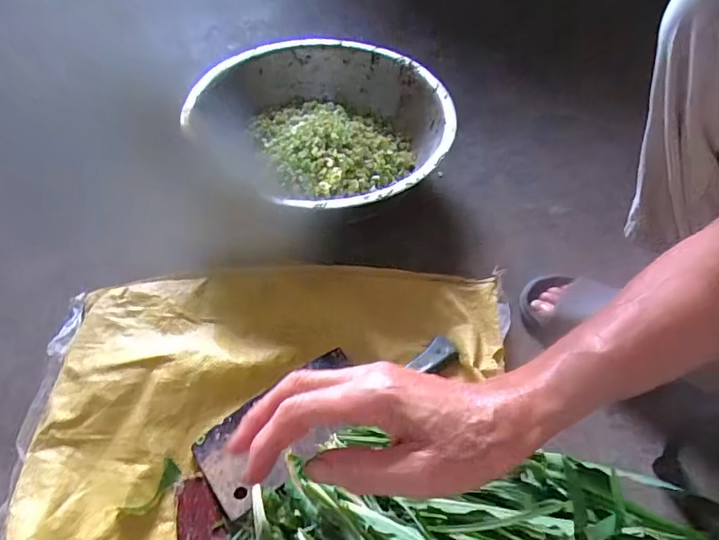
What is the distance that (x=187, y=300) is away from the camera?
53.2 centimetres

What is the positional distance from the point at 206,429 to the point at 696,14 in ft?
1.743

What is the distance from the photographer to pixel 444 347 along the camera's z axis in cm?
52.4

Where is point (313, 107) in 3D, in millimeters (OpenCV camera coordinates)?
(-70, -247, 693)

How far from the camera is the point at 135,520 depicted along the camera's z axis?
0.413 meters

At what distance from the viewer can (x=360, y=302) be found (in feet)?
1.828

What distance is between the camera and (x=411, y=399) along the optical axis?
0.749ft

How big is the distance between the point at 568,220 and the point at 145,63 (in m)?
0.963

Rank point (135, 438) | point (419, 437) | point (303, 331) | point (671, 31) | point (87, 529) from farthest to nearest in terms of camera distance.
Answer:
point (303, 331) > point (135, 438) > point (87, 529) > point (671, 31) > point (419, 437)

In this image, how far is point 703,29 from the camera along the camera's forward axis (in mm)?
303

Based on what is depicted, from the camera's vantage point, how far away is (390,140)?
704mm

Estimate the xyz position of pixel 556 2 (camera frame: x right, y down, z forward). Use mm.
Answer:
(290, -394, 672)

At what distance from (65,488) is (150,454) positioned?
2.84 inches

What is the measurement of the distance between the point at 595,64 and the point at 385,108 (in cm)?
41.6

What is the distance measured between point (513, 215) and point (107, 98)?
1004mm

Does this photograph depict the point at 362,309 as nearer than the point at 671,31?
No

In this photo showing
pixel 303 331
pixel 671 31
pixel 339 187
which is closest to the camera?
pixel 671 31

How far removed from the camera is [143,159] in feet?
4.075

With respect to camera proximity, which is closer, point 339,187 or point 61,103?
point 339,187

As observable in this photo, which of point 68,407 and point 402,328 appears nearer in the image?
point 68,407

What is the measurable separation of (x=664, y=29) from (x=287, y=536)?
490mm

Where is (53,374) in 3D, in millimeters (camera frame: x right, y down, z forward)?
(-314, 107, 468)

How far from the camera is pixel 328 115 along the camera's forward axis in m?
0.672
